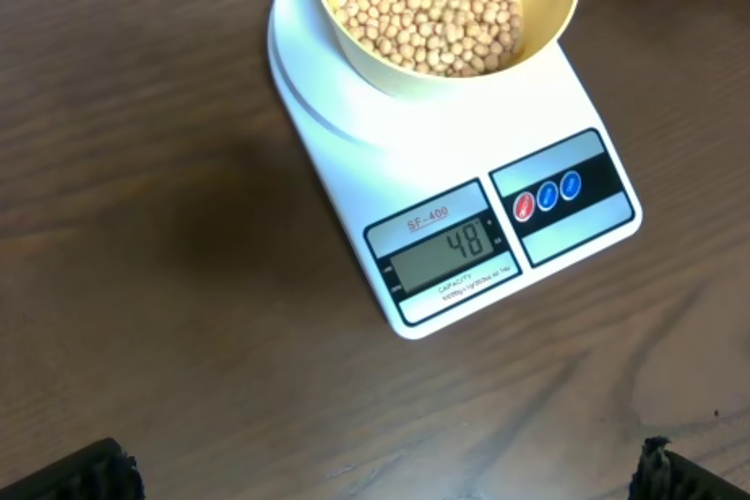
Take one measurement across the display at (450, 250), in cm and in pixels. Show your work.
Actual size: about 5.0 cm
Edges: (398, 275), (485, 234)
Apparent size = sqrt((485 - 398)^2 + (275 - 234)^2) = 96 px
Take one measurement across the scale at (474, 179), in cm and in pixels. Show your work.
Actual size: about 15.1 cm
Edges: (323, 181), (569, 64)
Apparent size = sqrt((569 - 323)^2 + (181 - 64)^2) = 272 px
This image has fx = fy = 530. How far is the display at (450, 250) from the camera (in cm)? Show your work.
Distance from the camera = focal length * actual size / apparent size = 530 * 5.0 / 96 = 27.6 cm
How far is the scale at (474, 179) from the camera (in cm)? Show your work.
Distance from the camera = focal length * actual size / apparent size = 530 * 15.1 / 272 = 29.4 cm
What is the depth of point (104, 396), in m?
0.263
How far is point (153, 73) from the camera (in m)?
0.293
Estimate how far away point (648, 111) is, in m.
0.315
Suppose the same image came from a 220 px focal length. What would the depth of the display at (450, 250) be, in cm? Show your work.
Distance from the camera = focal length * actual size / apparent size = 220 * 5.0 / 96 = 11.5 cm
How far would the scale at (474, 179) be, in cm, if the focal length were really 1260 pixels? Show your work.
Distance from the camera = focal length * actual size / apparent size = 1260 * 15.1 / 272 = 69.9 cm
